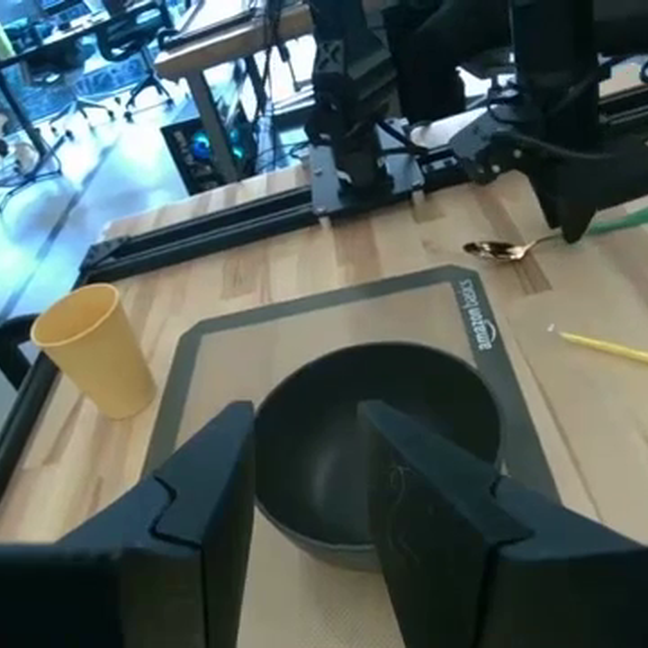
Pick the bowl @ x=310, y=438 as your reference: is the yellow cup @ x=81, y=332 to the left or to the right in the frame?
Answer:
left
Should the gripper move down or up in the image to stay away from the bowl @ x=310, y=438?
Answer:
up
If someone slid the bowl @ x=310, y=438 over to the yellow cup @ x=81, y=332, would it travel up or down in the frame?
Answer:
up
